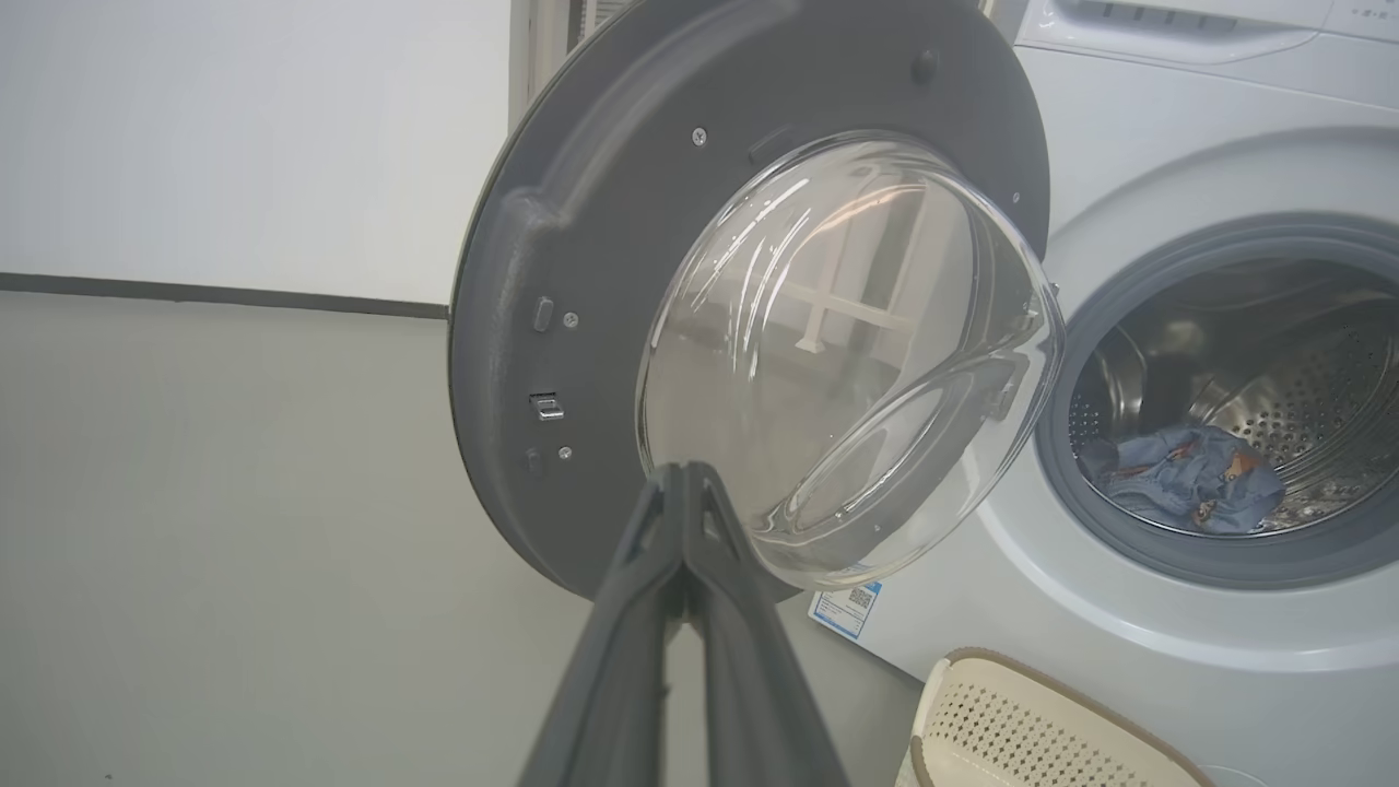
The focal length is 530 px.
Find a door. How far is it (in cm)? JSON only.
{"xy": [754, 295], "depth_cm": 27.0}
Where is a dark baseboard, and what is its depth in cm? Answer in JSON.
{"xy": [218, 295], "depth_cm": 134.3}
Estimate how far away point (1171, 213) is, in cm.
40.9
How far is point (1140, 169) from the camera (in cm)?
39.9
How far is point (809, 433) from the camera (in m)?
0.288
